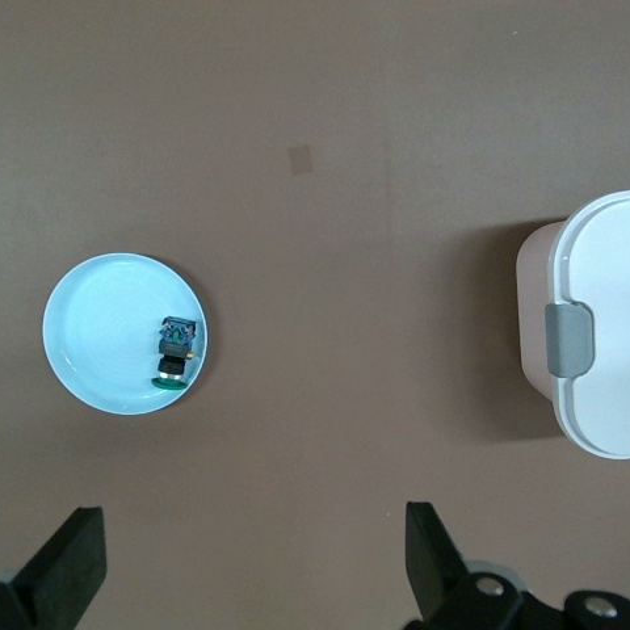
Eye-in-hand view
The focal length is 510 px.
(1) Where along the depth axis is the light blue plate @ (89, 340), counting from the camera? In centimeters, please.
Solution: 58.5 centimetres
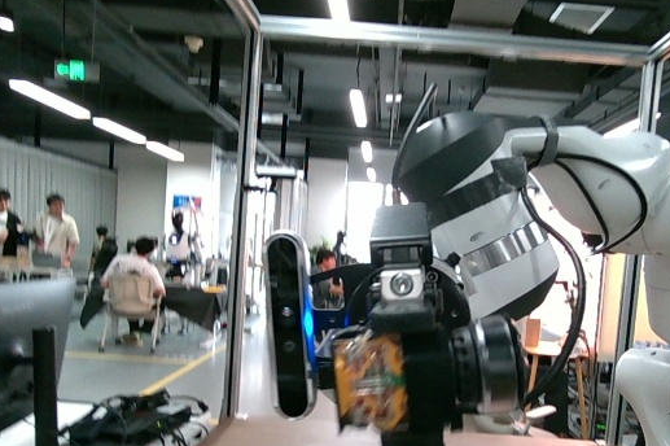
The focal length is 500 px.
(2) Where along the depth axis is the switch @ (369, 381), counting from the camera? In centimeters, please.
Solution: 23.4 centimetres
